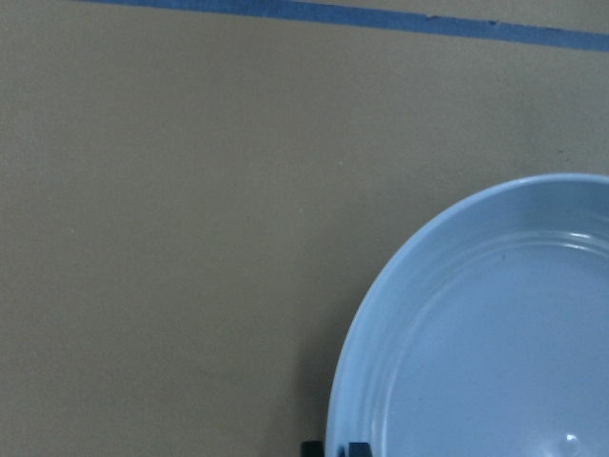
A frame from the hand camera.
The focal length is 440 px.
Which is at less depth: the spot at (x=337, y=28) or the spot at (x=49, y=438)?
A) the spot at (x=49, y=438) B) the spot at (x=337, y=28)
A)
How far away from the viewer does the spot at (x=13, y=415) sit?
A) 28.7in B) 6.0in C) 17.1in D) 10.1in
B)
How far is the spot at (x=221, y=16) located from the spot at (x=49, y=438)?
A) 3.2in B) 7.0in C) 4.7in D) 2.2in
B)
